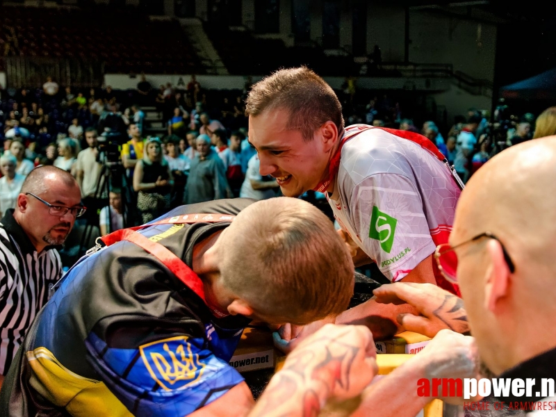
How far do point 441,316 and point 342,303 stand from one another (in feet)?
1.40

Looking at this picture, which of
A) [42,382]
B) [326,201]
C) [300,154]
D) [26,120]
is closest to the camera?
[42,382]

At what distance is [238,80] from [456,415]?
1364cm

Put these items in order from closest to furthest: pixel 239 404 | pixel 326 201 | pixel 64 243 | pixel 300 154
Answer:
pixel 239 404
pixel 300 154
pixel 64 243
pixel 326 201

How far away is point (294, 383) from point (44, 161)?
22.1ft

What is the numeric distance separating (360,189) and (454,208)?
0.34 meters

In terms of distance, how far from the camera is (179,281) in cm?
114

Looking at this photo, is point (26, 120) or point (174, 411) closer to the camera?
point (174, 411)

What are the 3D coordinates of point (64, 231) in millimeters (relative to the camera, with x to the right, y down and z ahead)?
(-973, 103, 2500)

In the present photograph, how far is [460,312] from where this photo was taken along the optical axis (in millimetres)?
1360

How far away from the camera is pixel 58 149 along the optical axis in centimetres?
738

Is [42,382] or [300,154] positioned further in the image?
[300,154]

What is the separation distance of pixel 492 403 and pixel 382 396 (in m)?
0.26

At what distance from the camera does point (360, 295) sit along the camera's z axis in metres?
1.88

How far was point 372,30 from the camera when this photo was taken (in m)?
14.7

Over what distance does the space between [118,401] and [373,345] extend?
563mm

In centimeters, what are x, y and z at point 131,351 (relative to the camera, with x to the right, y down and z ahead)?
(-27, 26, 102)

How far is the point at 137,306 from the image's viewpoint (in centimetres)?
105

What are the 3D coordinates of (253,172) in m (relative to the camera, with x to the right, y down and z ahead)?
(-0.28, -0.40, 6.21)

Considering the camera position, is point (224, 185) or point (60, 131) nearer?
point (224, 185)

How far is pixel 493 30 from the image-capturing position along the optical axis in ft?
40.1

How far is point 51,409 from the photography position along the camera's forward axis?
3.90 feet

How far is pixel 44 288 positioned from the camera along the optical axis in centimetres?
251
